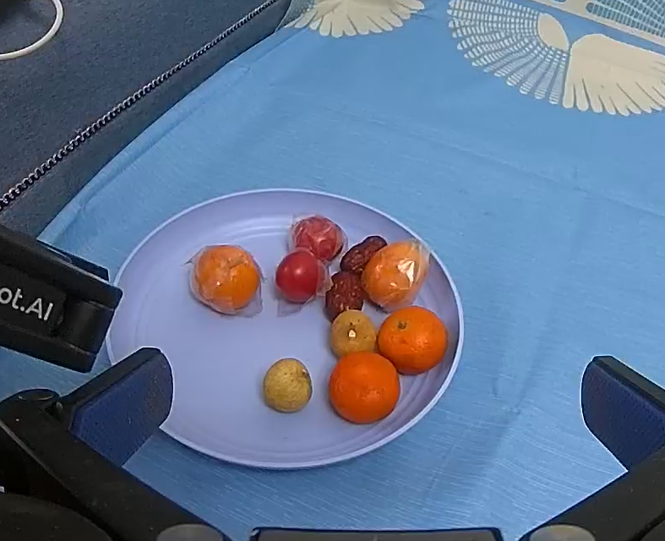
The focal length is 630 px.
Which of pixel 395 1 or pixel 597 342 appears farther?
pixel 395 1

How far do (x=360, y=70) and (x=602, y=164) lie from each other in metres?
0.236

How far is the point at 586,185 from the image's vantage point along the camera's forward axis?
458 mm

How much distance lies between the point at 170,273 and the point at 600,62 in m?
0.471

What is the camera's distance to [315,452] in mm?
300

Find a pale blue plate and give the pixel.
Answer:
[181, 404]

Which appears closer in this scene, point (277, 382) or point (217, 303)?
point (277, 382)

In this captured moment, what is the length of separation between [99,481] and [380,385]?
0.797 ft

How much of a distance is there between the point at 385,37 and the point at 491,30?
11.2cm

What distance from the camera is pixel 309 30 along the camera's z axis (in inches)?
24.12

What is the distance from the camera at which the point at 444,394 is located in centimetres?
33.3

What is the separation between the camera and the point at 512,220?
43.3cm

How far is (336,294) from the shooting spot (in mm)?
356

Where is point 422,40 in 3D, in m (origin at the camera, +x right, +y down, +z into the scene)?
(0.090, -0.232, 0.606)

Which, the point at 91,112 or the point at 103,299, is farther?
the point at 91,112

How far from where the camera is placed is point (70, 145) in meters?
0.403

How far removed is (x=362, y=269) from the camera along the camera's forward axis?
368 millimetres

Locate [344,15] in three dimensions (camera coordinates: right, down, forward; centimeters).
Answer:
(1.0, -27.2, 63.9)

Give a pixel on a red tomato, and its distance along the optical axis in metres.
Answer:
(299, 275), 0.354 metres
